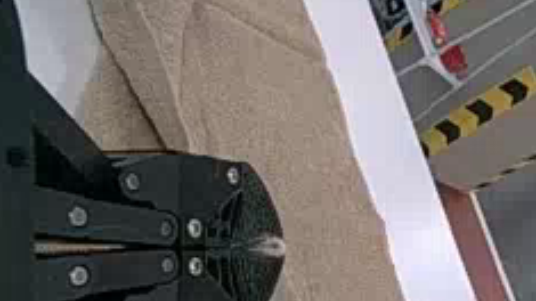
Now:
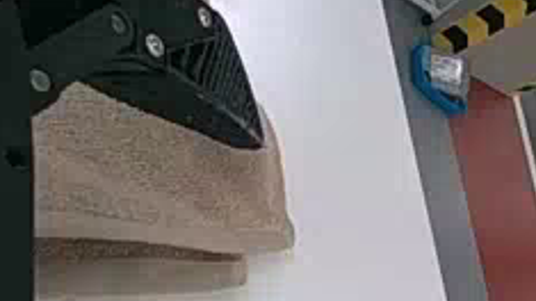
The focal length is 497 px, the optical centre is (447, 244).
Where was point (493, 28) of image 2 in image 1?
[451, 138]
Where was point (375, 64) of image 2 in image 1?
[433, 205]
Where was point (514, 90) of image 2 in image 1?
[470, 187]
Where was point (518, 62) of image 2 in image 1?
[474, 164]
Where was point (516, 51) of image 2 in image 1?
[471, 156]
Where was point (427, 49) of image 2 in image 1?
hidden
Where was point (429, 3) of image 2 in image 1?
hidden
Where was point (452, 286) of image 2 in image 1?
out of view
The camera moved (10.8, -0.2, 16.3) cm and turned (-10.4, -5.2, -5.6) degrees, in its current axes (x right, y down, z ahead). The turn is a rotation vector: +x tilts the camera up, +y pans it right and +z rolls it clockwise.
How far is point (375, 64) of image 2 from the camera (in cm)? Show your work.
Same point in image 1: (433, 205)
Lens distortion: small
With the camera's turn undone = (433, 205) rotated by (10.4, 5.2, 5.6) degrees = (487, 113)
Disparity in x = 487 - 375 = 112 px
Pixels from centre = 487 - 447 = 40 px
Depth = (focal length * move right - pixels from centre * move ahead) / disparity = (497 * 10.8 - 40 * 16.3) / 112 = (5367.6 - 652) / 112 = 4715.6 / 112 = 42.1 cm
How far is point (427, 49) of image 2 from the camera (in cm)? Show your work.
Same point in image 1: hidden, so can't triangulate
Depth ~ 208.1 cm
